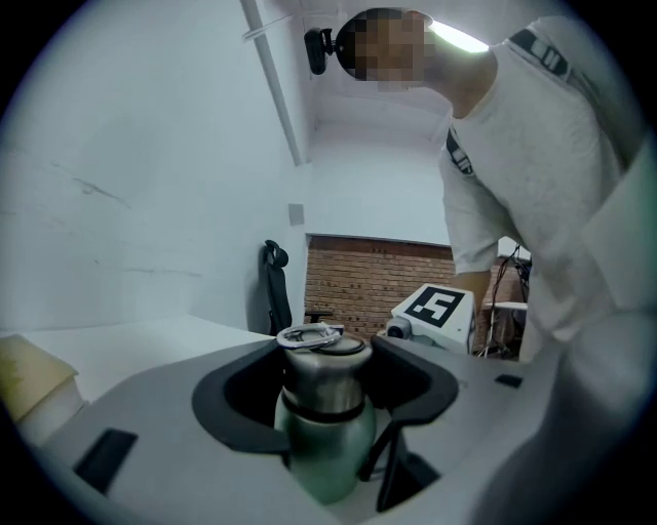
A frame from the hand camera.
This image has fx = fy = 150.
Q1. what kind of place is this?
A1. indoor room, white and brick walls

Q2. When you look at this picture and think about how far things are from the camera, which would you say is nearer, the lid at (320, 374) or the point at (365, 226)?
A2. lid at (320, 374)

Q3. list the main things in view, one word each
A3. bottle, gripper, person, chair, wall, marker

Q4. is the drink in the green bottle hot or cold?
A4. can't tell from the photo

